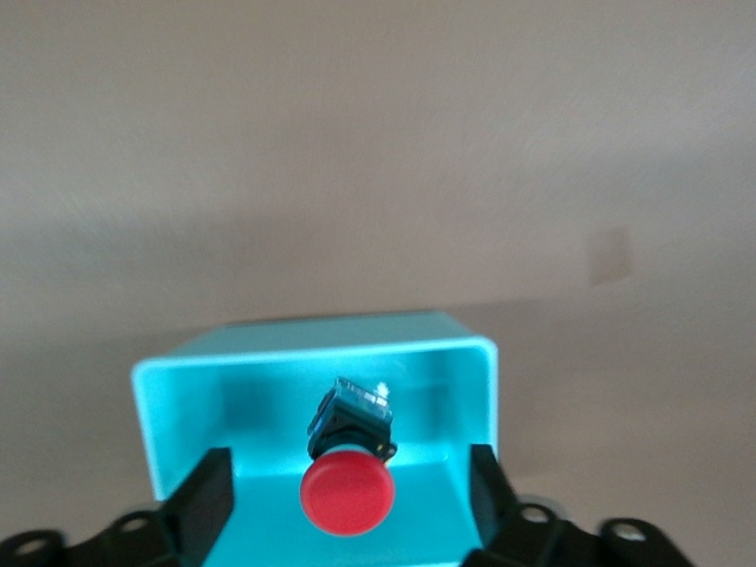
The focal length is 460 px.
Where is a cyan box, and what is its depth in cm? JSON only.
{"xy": [242, 389], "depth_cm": 25.2}
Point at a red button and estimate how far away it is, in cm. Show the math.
Position in the image: (347, 484)
Endpoints: (300, 493), (393, 493)
Apparent size = 393 − 300 = 93 px
Real size ≈ 3.7 cm
Depth = focal length × real size ÷ apparent size = 460 × 3.7 ÷ 93 = 18.3 cm
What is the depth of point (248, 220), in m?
0.24
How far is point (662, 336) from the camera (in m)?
0.26
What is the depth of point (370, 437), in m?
0.20
